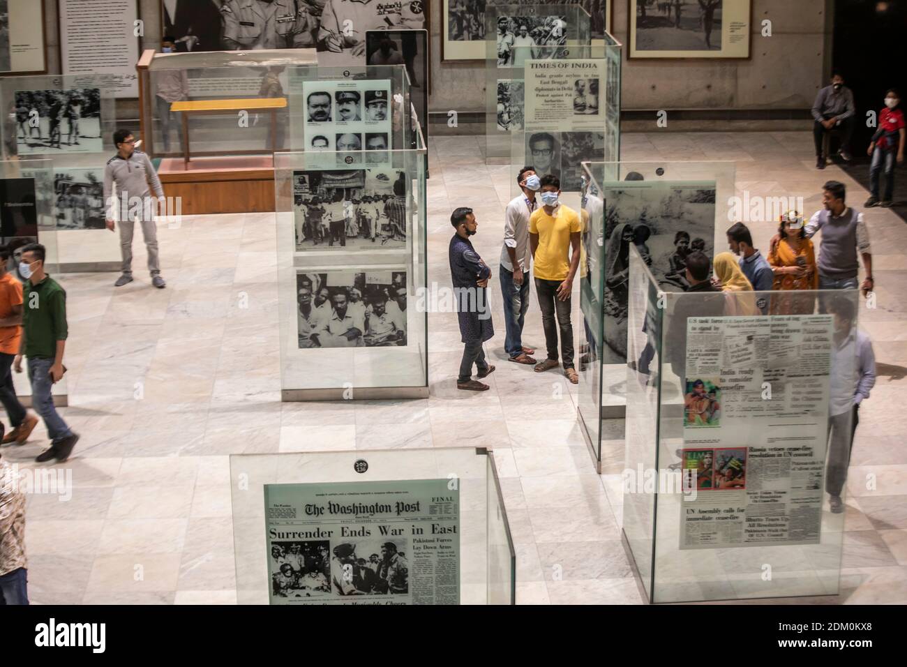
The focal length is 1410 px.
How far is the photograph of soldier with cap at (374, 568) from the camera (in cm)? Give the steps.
Endpoints: (330, 568), (408, 568)
Actual size ≈ 38.9 cm
Apparent size = 408 - 330 = 78 px
Distance from the camera = focal length · actual size / apparent size = 1410 · 38.9 / 78 = 703.2 cm
